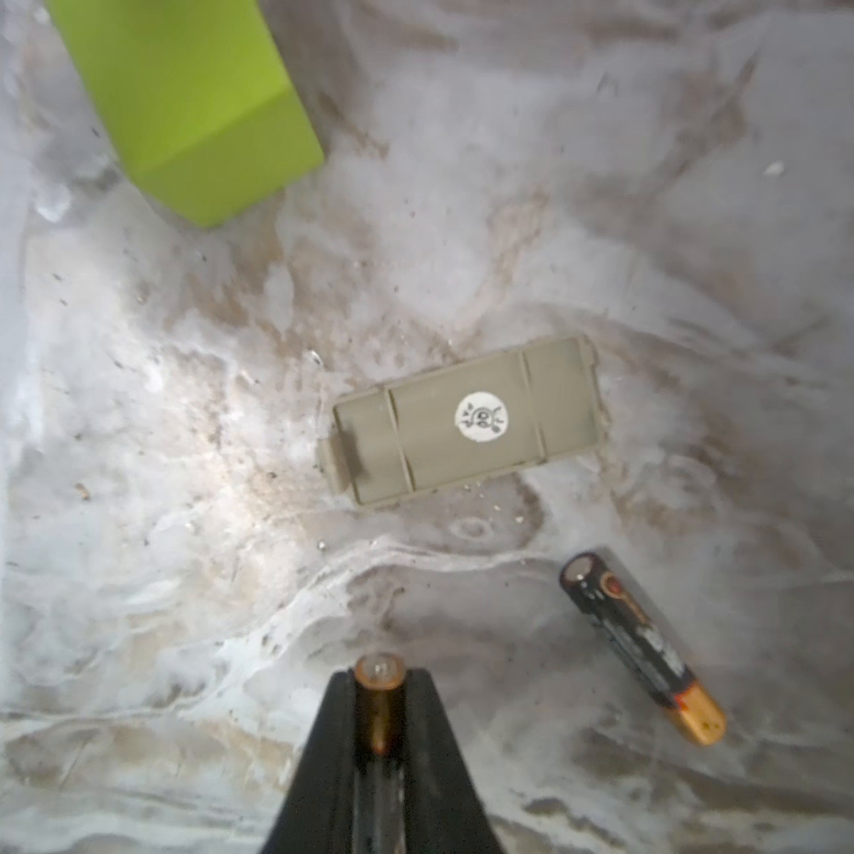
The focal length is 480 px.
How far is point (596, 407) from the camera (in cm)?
10.1
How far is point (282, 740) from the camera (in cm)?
11.7
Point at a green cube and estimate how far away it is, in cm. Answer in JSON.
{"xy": [179, 63], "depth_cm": 7.3}
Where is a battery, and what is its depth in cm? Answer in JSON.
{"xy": [592, 585], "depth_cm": 9.9}
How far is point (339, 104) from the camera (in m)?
0.100
